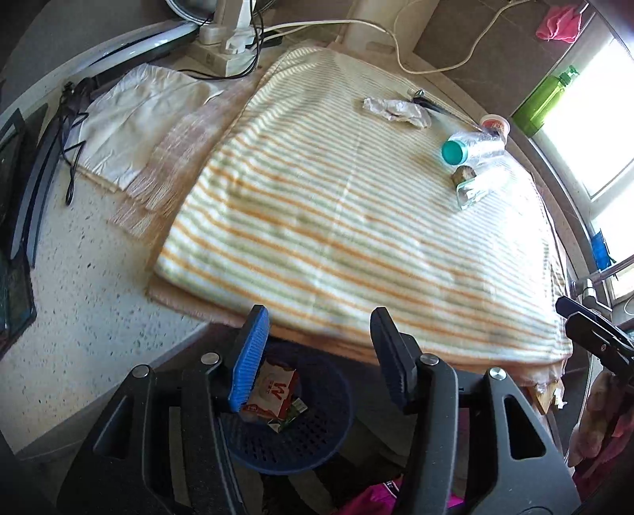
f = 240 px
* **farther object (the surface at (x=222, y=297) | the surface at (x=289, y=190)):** surface at (x=289, y=190)
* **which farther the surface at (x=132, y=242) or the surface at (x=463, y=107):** surface at (x=463, y=107)
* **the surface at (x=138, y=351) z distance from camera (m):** 0.116
